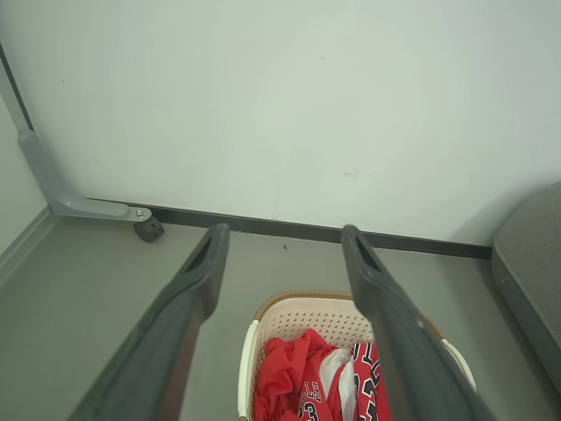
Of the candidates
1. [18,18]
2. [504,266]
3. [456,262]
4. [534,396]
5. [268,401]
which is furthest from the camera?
[456,262]

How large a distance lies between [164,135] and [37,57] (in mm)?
240

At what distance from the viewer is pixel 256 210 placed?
2.234 ft

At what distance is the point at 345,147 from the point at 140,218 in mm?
472

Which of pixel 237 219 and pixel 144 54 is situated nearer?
pixel 144 54

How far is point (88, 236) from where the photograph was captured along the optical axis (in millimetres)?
647

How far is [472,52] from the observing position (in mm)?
456

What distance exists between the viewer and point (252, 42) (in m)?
0.462

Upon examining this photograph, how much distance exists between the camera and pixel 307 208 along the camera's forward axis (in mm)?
673

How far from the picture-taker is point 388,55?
1.529 ft

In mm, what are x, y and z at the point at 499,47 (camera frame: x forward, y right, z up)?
(448, 358, 267)

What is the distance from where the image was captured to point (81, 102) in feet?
1.729

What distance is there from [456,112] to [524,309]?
435 millimetres

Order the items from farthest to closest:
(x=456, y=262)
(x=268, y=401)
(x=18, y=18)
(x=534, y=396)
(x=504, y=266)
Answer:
(x=456, y=262) > (x=504, y=266) > (x=534, y=396) > (x=18, y=18) > (x=268, y=401)

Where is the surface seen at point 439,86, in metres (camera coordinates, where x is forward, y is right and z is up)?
(0.492, 0.280, 0.218)

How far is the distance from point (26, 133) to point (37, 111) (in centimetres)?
5.3

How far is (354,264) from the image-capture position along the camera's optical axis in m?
0.091

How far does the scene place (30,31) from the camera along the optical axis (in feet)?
1.491

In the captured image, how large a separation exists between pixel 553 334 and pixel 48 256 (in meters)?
1.018

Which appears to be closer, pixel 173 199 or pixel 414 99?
pixel 414 99

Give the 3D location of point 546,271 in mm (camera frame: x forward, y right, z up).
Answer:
(515, 517, -118)

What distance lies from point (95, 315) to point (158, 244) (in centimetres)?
19.5

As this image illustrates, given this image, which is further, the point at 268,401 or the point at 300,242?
the point at 300,242
